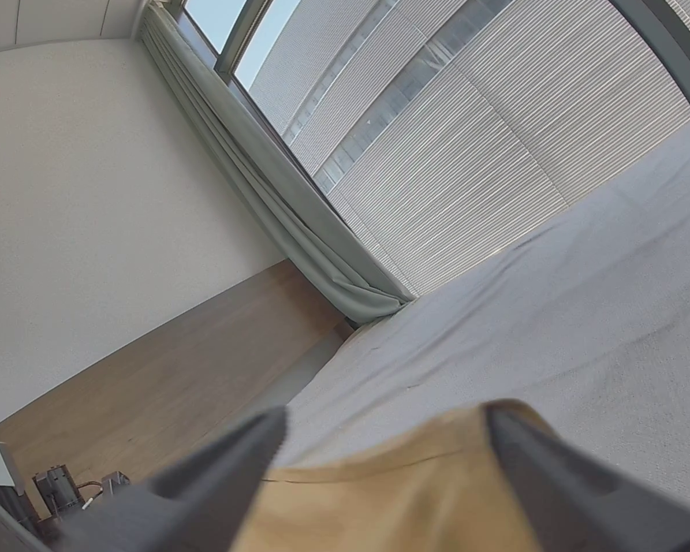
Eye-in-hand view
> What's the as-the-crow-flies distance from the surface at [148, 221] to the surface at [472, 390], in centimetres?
129.6 cm
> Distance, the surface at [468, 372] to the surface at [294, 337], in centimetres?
89.7 cm
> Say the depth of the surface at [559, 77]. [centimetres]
63.3 cm
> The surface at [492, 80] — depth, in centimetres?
76.2 cm
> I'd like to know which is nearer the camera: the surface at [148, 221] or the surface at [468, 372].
the surface at [468, 372]
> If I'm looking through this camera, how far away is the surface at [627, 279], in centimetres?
27.1 cm
